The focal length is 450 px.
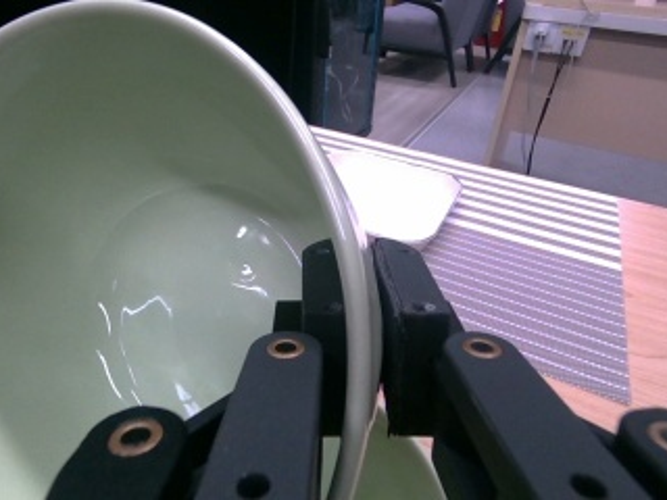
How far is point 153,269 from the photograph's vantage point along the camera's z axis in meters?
0.160

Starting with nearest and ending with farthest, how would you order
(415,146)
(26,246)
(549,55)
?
1. (26,246)
2. (549,55)
3. (415,146)

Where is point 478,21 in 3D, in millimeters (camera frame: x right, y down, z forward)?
(1061, -1677, 3346)

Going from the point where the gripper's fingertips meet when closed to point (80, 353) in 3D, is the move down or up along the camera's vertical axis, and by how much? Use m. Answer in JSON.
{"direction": "down", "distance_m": 0.027}

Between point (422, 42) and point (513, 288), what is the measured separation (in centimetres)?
321.4

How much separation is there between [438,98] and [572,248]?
9.041ft

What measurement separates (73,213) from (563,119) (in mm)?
1675

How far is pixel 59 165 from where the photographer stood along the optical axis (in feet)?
0.448

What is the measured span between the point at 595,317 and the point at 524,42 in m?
1.409

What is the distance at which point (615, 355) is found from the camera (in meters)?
0.310

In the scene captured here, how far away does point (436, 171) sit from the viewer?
19.02 inches

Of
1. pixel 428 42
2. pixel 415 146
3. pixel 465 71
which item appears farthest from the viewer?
pixel 465 71

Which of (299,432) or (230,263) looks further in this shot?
(230,263)

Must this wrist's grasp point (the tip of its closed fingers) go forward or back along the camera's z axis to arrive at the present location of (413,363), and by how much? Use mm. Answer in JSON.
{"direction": "back", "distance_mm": 36}

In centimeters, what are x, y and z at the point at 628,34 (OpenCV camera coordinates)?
(85.8, -62.8, 133.8)

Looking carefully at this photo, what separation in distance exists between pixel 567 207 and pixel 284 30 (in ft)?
4.203

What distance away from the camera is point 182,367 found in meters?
0.155

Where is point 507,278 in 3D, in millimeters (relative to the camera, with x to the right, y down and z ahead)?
(141, 23, 372)

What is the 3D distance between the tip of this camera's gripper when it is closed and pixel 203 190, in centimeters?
6.9

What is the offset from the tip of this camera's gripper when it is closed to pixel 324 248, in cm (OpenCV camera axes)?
(-0.7, -0.9, -1.4)

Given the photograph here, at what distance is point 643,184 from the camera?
5.815 ft

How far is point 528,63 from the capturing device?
4.929ft

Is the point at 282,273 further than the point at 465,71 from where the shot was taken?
No

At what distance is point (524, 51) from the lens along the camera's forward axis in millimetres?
1491

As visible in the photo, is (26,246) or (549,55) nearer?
(26,246)

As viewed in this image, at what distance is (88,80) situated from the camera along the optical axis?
11.1cm

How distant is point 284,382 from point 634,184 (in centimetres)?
208.0
